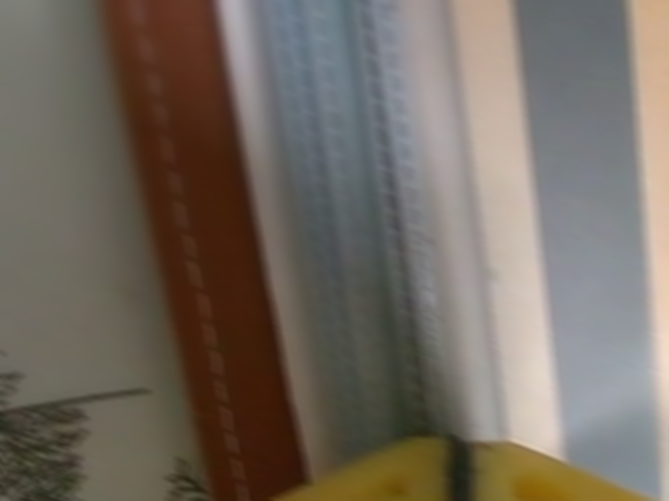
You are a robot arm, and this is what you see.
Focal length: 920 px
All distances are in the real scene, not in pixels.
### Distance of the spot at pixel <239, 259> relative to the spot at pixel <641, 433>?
5 centimetres

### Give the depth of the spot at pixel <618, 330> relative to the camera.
10 centimetres

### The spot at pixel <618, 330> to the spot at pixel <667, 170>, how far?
2 centimetres

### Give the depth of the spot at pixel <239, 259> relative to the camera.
9 centimetres

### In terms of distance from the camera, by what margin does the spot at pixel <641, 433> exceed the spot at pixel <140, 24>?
2 centimetres

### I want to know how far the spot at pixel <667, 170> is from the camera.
9 centimetres

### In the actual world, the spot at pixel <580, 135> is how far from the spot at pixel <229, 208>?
3 centimetres

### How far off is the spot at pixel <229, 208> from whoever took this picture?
8 centimetres

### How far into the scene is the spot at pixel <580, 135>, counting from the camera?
9 centimetres

